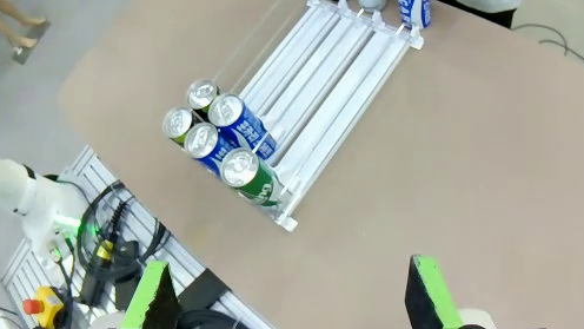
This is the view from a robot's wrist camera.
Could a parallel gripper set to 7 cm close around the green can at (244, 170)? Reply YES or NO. YES.
